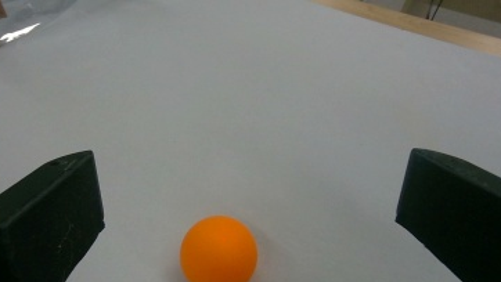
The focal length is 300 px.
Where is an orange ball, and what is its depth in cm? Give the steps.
Pixel: (219, 246)
Edge pixels: (180, 255), (256, 255)
Apparent span = 256 − 180 = 76 px
Physical span ≈ 3.7 cm
Depth = focal length × physical span ÷ apparent span = 300 × 3.7 ÷ 76 = 14.6 cm
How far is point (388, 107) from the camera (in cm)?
25.9
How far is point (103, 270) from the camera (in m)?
0.17
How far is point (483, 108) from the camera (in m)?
0.26
